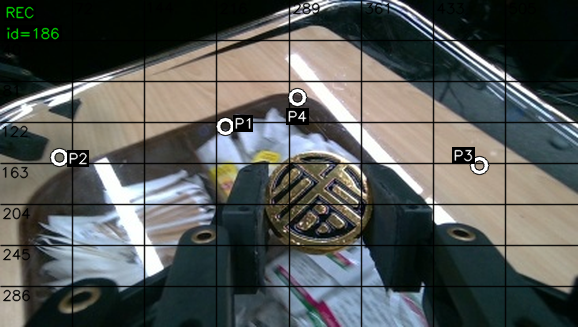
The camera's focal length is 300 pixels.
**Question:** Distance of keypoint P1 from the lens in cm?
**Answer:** 28.1 centimeters.

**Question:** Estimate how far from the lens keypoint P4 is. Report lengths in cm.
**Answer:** 30.0 centimeters.

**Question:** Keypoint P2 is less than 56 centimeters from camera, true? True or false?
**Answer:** True.

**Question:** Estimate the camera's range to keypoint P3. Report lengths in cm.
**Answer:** 33.3 centimeters.

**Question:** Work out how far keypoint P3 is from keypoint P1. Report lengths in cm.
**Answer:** 28.2 centimeters.

